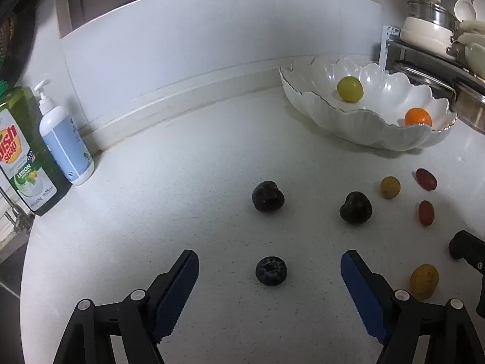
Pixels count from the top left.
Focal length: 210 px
Q1. The blueberry at 271,271 vs the green fruit at 349,88: which is smaller in real life?
(A) the green fruit (B) the blueberry
A1. (B)

Q2. Looking at the blueberry at 271,271, would the green fruit at 349,88 have to come closer to the camera or go farther from it to end up there?
(A) closer (B) farther
A2. (A)

Q3. Toward the dark round berry at 267,196: does the green fruit at 349,88 go closer to the camera or farther from the camera?
(A) closer (B) farther
A3. (A)

Q4. Can you tell whether the orange fruit at 416,114 is farther from the camera or closer to it than the blueberry at 271,271?
(A) closer (B) farther
A4. (B)

